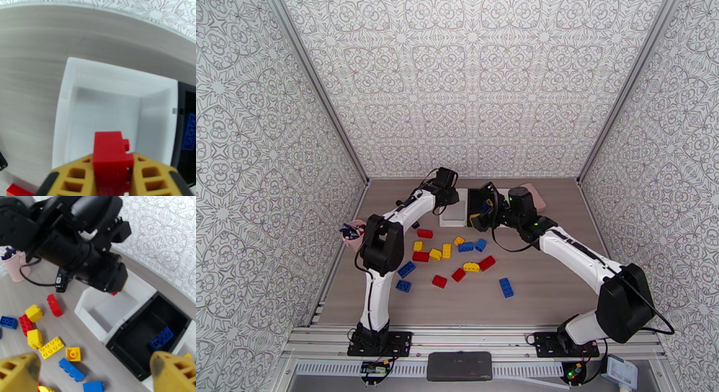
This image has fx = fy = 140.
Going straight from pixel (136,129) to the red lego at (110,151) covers 13.5 cm.
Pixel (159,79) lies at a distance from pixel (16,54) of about 21.7 cm.
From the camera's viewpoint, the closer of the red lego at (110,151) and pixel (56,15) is the red lego at (110,151).
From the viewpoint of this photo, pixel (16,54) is 18.4 cm away.
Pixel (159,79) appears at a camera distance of 12.6 cm.
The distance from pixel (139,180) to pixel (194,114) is 20.1 cm.
